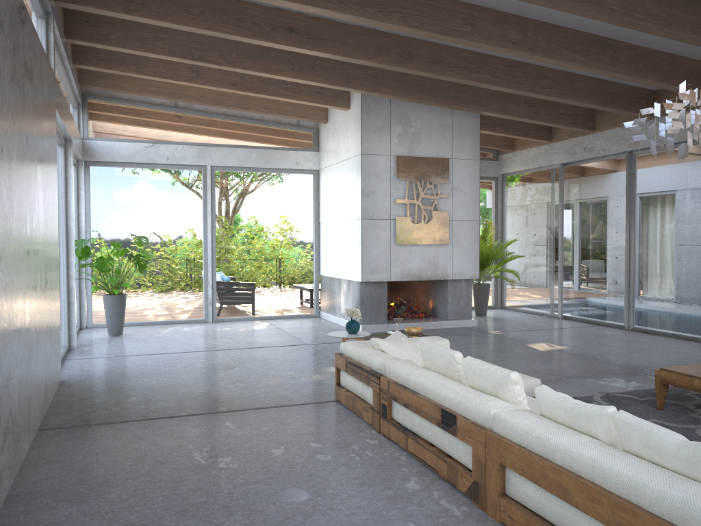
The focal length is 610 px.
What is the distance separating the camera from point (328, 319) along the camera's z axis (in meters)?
10.6

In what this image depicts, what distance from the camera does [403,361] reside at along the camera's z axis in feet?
13.8

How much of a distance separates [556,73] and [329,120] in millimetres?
3893

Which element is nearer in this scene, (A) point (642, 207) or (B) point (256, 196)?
(A) point (642, 207)

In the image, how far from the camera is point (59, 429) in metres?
4.50

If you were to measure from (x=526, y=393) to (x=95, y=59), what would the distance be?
7008 millimetres

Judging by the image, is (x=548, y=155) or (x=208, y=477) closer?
(x=208, y=477)

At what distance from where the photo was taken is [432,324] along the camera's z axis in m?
9.55

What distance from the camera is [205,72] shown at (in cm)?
869

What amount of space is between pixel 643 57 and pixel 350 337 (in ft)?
16.0

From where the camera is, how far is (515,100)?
9.24 metres

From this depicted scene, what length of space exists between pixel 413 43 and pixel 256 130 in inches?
162

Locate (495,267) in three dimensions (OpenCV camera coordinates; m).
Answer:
(2.64, 0.08, 11.05)

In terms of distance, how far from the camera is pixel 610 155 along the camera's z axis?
9692 mm

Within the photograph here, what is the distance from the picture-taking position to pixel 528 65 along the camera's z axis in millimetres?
7902

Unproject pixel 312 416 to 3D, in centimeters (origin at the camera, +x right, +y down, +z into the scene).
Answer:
(-30, 120, 476)

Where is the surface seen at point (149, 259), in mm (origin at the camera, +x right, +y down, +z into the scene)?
(-3343, -51, 10102)

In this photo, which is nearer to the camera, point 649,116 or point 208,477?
point 208,477

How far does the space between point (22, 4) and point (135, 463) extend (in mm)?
3098

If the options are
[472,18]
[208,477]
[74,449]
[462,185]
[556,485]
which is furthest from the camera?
[462,185]

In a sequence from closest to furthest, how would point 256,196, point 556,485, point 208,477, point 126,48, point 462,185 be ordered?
point 556,485, point 208,477, point 126,48, point 462,185, point 256,196

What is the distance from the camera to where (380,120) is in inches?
360

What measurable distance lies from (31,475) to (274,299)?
24.0ft
